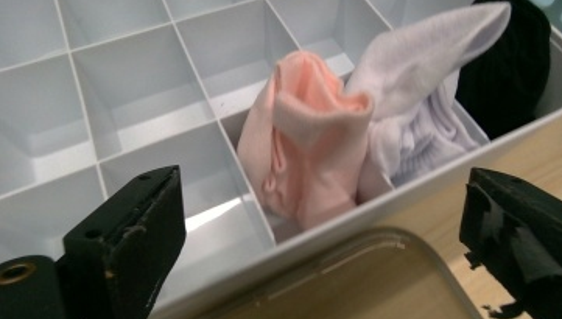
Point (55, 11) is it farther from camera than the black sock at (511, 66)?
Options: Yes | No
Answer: Yes
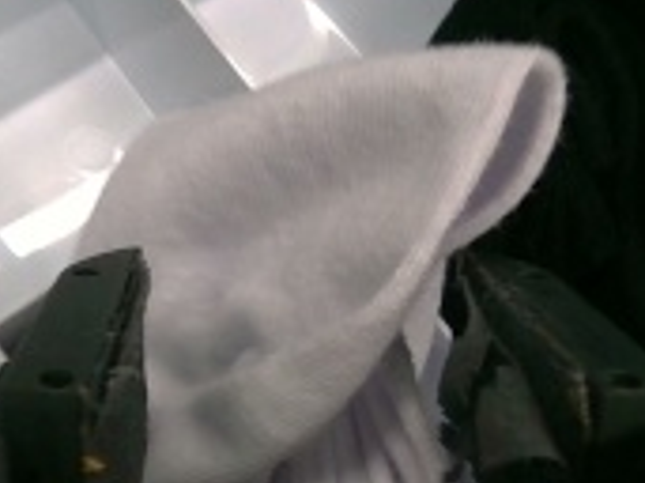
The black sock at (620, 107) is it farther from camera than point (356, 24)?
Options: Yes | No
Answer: No
